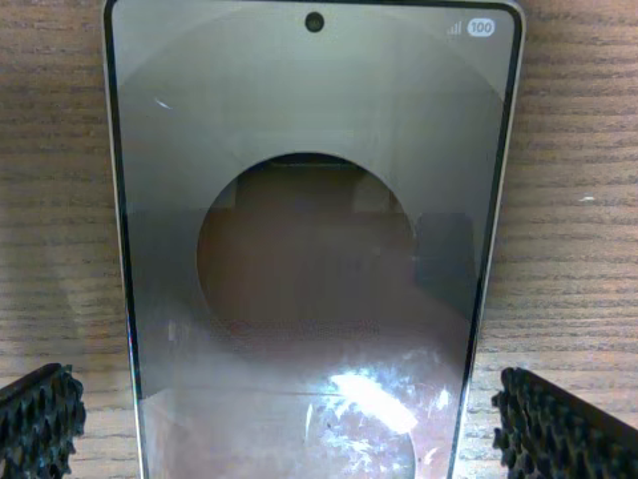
- In a straight line, how far is the phone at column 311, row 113 from the fingertips?
A: 3.6cm
B: 5.9cm
C: 2.2cm
- B
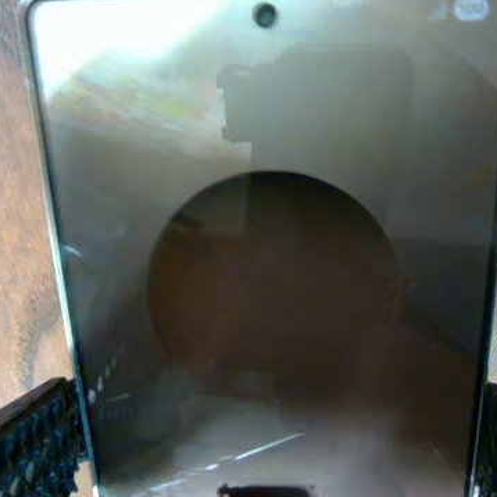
- In a straight line, how far is the phone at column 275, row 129 from the fingertips?
A: 5.7cm
B: 11.4cm
C: 23.1cm
D: 2.8cm
- A
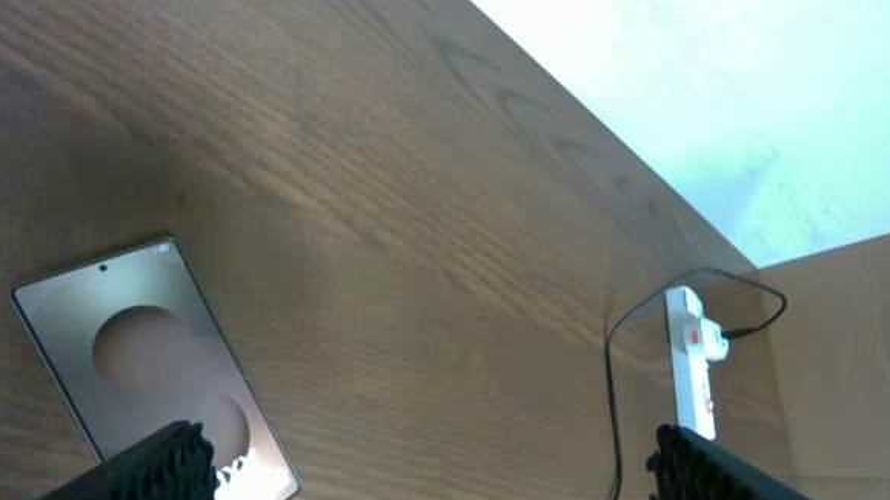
- In a straight line, how far is the phone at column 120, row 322 from the fingertips?
A: 22.6cm
B: 40.8cm
- A
